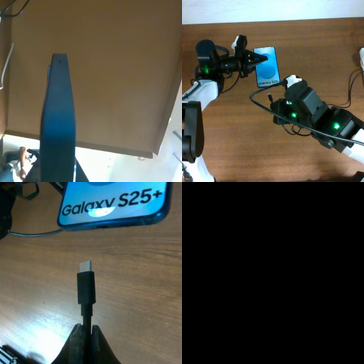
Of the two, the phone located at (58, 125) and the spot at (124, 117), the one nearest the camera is the phone located at (58, 125).
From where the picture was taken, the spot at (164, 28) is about 88.3 cm away.
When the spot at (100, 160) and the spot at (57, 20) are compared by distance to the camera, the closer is the spot at (57, 20).
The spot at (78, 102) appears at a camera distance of 92.3 cm.
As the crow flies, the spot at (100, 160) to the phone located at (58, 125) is 286.8 cm.
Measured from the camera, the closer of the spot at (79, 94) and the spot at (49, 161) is the spot at (49, 161).
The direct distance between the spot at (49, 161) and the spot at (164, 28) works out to 92.8 cm.
